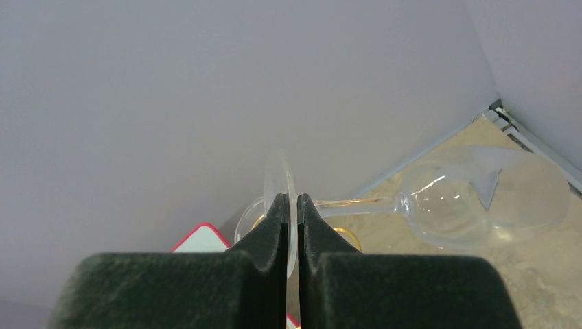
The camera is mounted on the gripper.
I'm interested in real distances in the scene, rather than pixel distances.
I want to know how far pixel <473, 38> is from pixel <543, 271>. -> 0.367 metres
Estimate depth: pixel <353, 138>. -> 0.584 metres
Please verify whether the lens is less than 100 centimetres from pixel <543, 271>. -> yes
